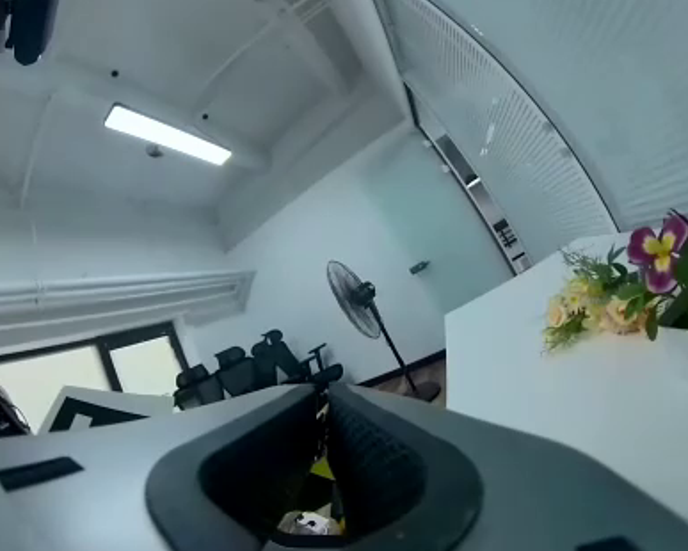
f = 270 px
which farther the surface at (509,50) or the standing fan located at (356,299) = standing fan located at (356,299)
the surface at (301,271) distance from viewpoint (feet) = 10.7
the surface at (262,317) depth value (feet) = 11.7
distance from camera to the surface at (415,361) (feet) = 9.4
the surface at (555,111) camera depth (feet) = 1.9
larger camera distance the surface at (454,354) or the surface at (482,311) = surface at (482,311)
